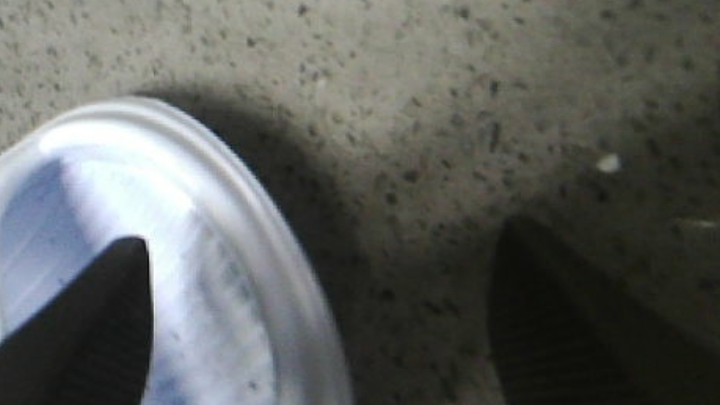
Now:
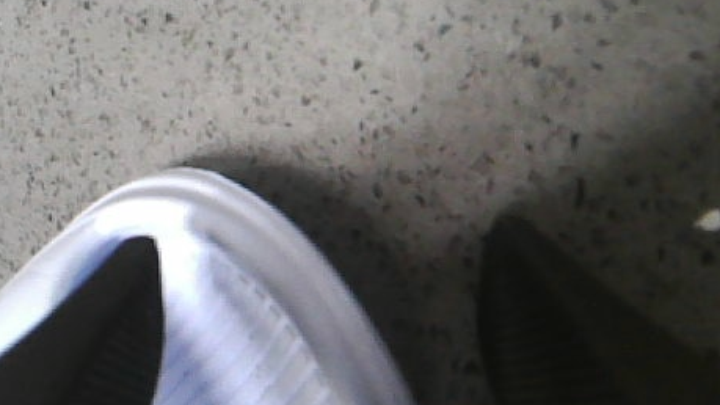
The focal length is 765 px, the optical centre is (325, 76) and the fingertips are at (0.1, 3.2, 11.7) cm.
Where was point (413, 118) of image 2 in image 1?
[351, 63]
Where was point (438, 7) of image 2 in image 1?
out of view
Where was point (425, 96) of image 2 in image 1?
[364, 42]
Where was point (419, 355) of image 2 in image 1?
[340, 283]
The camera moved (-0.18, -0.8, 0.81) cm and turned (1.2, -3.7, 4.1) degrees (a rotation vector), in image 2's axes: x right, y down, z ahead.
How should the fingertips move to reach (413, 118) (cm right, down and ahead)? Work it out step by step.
Match in image 1: (351, 63)
Lens distortion: small
Corrected for the turn = (351, 63) rotated by (-1.2, 3.7, -4.1) degrees = (400, 75)
Disparity in y = 75 - 118 = -43 px
Pixels from centre = 75 - 76 = -1 px
Depth = (focal length * move down - pixels from centre * move ahead) / disparity = (765 * (-0.8) - (-1) * 0.81) / (-43) = (-612 - (-0.81)) / (-43) = -611.19 / (-43) = 14.2 cm
Right of the camera = (x - centre x) * depth / focal length = (413 - 325) * 14.2 / 765 = 1.6 cm
Down from the camera = (y - centre y) * depth / focal length = (118 - 76) * 14.2 / 765 = 0.8 cm
From the fingertips = (right, down, depth) - fingertips = (1.6, 0.8, 14.2) - (0.1, 3.2, 11.7) = (1.5, -2.4, 2.5) cm
Would the fingertips close on that exact spot? no
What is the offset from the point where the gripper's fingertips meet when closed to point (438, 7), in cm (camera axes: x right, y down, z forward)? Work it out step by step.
Match in image 1: out of view, so can't triangulate
Depth by eye ≈ 14.1 cm
Right of the camera = (x - centre x) * depth / focal length = (438 - 325) * 14.1 / 765 = 2.1 cm
Down from the camera = (y - centre y) * depth / focal length = (7 - 76) * 14.1 / 765 = -1.3 cm
From the fingertips = (right, down, depth) - fingertips = (2.1, -1.3, 14.1) - (0.1, 3.2, 11.7) = (2.0, -4.5, 2.4) cm
Would the fingertips close on that exact spot? no
